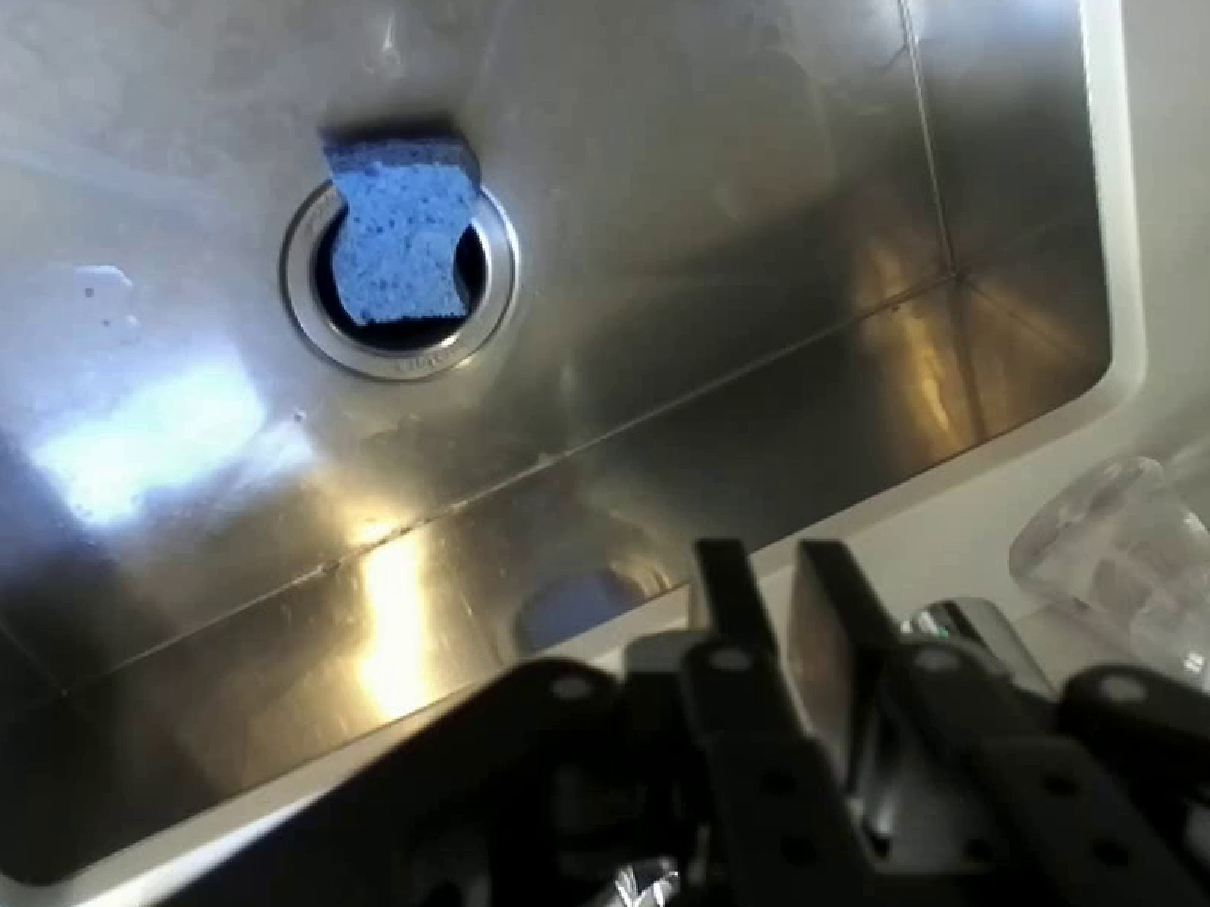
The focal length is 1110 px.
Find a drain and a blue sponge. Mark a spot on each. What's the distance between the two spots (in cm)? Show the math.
Drain: at (500, 267), depth ≈ 57.5 cm
Blue sponge: at (402, 243), depth ≈ 55.0 cm
Difference across the image ≈ 4.8 cm
Depth difference = 57.5 - 55.0 = 2.5 cm
Total distance = √(difference across the image² + depth difference²) = √(4.8² + 2.5²) = 5.4 cm
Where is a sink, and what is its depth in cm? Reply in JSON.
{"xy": [651, 168], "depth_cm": 56.5}
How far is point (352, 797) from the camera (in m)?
0.10
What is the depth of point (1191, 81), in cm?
41.8
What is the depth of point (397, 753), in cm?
10.9
